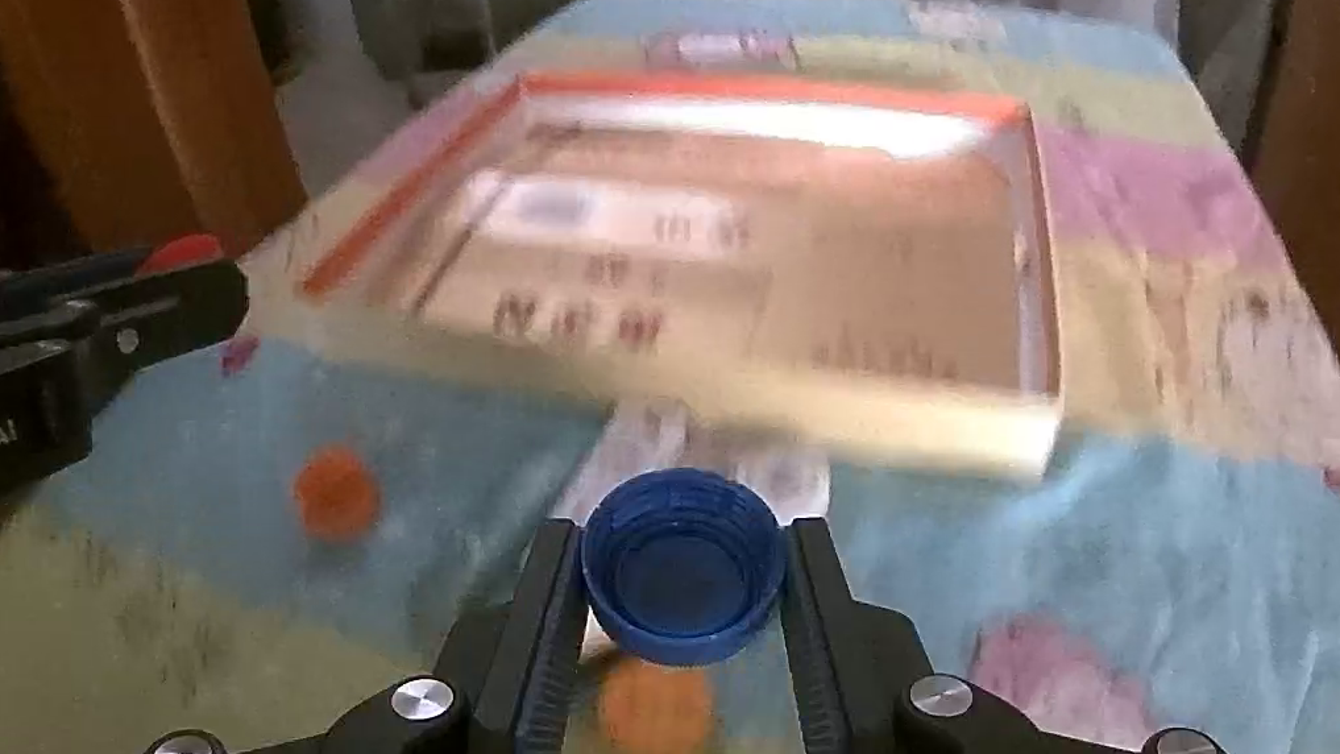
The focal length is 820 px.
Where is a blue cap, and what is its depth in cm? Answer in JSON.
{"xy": [685, 550], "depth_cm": 12.2}
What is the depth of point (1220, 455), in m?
0.247
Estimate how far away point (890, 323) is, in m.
0.314
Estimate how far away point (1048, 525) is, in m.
0.236
